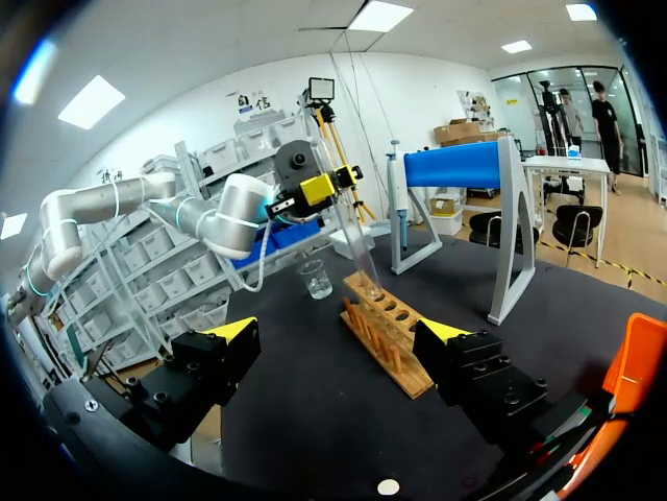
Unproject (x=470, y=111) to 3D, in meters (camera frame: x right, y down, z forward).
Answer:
(2.618, -2.609, 3.172)

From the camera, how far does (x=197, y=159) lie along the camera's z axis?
73.36 inches

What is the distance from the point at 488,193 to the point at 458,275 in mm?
3102

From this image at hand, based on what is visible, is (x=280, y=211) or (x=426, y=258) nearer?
(x=280, y=211)

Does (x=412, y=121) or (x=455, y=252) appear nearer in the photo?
(x=455, y=252)

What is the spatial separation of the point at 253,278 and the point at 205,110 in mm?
1977

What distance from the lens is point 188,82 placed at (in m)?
1.492

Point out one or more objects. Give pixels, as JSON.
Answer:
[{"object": "rack", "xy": [385, 332]}, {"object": "clear beaker", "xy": [314, 278]}, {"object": "tube", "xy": [353, 245]}]

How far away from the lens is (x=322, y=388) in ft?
0.952

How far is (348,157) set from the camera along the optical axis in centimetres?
252.4

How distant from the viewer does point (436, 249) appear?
0.554 metres

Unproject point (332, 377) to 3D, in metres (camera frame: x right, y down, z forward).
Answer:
(-0.008, 0.215, 0.308)

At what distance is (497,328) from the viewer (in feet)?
0.856

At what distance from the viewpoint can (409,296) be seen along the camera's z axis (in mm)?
431

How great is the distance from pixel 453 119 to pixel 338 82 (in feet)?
6.833

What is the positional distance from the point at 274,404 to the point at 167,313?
252.8 cm

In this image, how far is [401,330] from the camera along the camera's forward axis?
0.250 metres

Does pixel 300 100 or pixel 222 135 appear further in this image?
pixel 222 135
